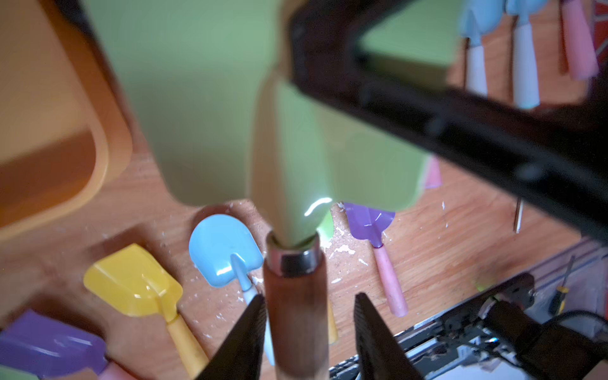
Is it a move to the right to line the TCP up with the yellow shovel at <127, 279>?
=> No
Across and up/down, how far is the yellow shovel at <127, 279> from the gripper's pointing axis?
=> 19.7 centimetres to the left and 10.4 centimetres down
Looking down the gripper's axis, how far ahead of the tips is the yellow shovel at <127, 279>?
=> 10.2 centimetres
